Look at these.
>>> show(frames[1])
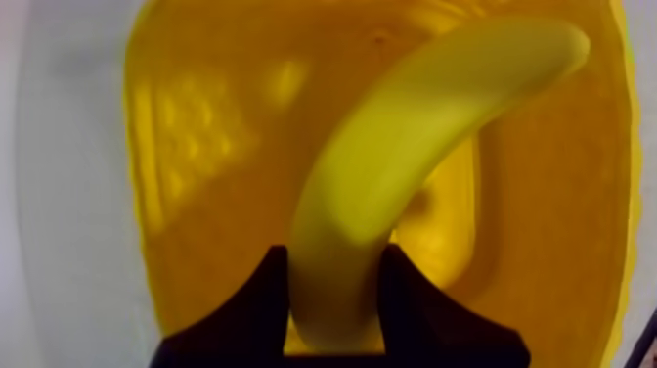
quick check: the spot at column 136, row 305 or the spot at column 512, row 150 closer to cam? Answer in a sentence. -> The closer one is the spot at column 512, row 150.
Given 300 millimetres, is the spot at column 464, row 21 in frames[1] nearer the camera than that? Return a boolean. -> true
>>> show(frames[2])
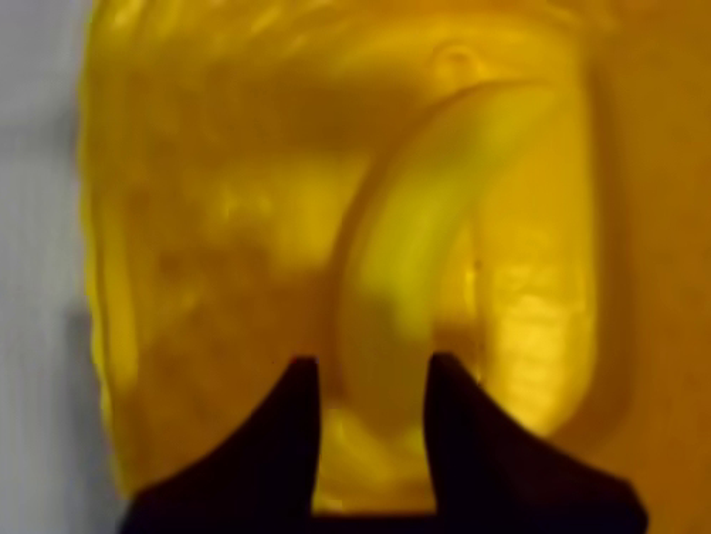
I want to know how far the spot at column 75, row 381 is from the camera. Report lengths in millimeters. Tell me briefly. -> Roughly 247 millimetres.
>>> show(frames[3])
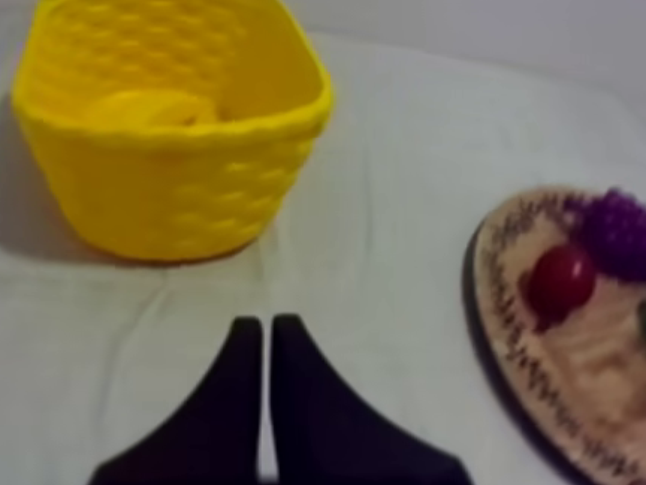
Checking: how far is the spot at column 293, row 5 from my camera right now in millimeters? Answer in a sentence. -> It's 657 millimetres away.
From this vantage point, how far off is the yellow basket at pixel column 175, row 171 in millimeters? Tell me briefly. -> Depth: 304 millimetres.
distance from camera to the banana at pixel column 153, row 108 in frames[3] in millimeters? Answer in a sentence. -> It's roughly 490 millimetres from the lens.
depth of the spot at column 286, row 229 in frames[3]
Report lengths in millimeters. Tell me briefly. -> 430 millimetres.
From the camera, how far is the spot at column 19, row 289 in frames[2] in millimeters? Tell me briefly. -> 251 millimetres, roughly.
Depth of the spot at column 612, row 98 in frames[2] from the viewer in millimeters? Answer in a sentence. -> The camera is 193 millimetres from the spot at column 612, row 98 in frames[2].
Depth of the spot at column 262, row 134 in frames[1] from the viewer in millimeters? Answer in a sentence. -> Its depth is about 211 millimetres.
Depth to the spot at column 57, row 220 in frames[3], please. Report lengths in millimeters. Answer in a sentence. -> It's roughly 386 millimetres from the lens.
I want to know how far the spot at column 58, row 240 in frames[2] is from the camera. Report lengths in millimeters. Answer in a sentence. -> The depth is 247 millimetres.
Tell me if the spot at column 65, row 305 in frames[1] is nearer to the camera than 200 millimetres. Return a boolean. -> false
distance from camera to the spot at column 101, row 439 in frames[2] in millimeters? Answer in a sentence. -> I'd say 244 millimetres.
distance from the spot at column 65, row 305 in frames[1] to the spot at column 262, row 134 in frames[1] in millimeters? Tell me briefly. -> Looks like 301 millimetres.
